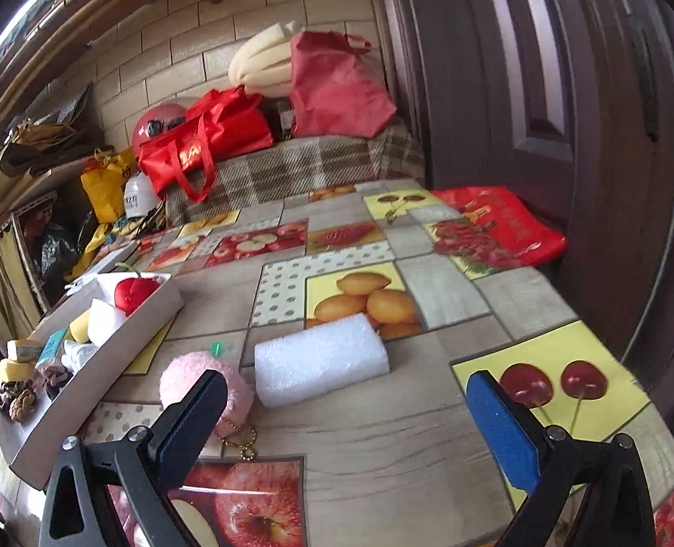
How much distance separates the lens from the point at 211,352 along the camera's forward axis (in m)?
0.237

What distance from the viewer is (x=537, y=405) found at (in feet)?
0.426

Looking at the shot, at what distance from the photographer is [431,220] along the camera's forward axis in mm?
393

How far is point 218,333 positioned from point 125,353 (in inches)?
4.31

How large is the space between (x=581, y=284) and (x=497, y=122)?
1.498 feet

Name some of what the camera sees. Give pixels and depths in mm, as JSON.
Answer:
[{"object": "pink pompom", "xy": [182, 371], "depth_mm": 159}, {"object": "foam block", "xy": [320, 360], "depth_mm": 182}]

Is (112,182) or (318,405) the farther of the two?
(112,182)

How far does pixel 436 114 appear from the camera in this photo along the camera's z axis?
2.040 feet

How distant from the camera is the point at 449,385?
0.166 m

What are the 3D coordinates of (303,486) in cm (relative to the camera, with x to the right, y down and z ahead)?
(-1.9, 11.4, 12.3)

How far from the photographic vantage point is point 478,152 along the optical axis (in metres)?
0.666

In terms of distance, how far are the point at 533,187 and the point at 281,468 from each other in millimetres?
689

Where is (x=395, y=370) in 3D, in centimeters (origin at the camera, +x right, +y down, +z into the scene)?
(4.0, 6.7, 18.8)

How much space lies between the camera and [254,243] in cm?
43.7

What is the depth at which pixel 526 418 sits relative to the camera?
0.065 m

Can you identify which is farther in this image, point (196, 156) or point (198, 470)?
point (196, 156)

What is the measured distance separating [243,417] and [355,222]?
339mm

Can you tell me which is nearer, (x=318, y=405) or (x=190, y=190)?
(x=318, y=405)
